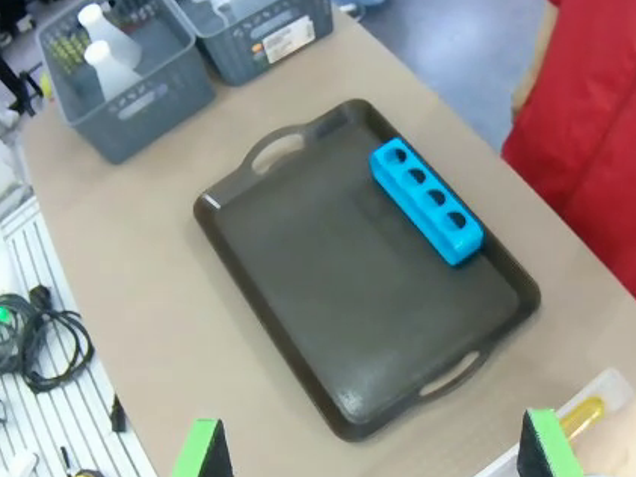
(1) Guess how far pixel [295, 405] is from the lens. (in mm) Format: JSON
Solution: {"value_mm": 620}
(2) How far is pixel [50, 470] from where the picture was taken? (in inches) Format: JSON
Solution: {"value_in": 30.7}
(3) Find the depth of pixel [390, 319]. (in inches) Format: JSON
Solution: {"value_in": 25.1}
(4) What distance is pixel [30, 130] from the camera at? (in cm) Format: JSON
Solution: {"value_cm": 92.6}
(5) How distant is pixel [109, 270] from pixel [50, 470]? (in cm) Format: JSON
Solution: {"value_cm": 36.2}
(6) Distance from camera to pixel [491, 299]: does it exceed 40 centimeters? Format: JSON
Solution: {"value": true}
